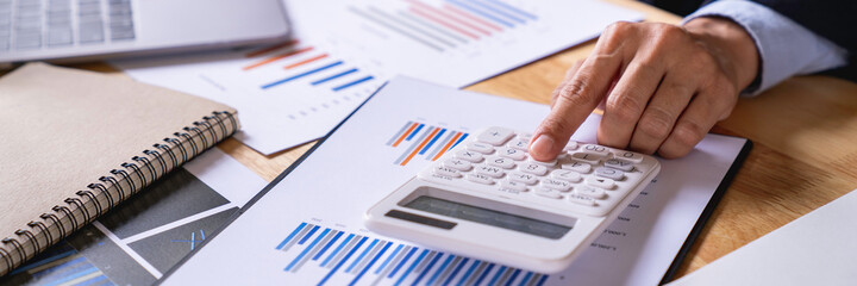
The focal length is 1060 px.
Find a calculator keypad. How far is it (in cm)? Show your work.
Position in the image: (537, 178)
Edge pixels: (420, 173), (639, 180)
Span in the image = sqrt((639 - 420)**2 + (180 - 173)**2) = 219 px
Physical span ~ 12.9 cm
Distance = focal length * physical span / span in the image = 1060 * 12.9 / 219 = 62.4 cm
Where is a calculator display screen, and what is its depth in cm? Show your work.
Position in the image: (488, 217)
Edge pixels: (405, 204), (565, 232)
Span in the image = sqrt((565 - 405)**2 + (232 - 204)**2) = 162 px
Physical span ~ 9.0 cm
Distance = focal length * physical span / span in the image = 1060 * 9.0 / 162 = 58.9 cm
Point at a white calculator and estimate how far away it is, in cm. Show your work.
Position in the image: (514, 200)
Edge pixels: (364, 217), (660, 169)
Span in the image = sqrt((660 - 364)**2 + (217 - 169)**2) = 300 px
Physical span ~ 16.8 cm
Distance = focal length * physical span / span in the image = 1060 * 16.8 / 300 = 59.4 cm
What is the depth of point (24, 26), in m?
0.858
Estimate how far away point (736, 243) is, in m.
0.606
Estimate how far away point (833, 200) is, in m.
0.641
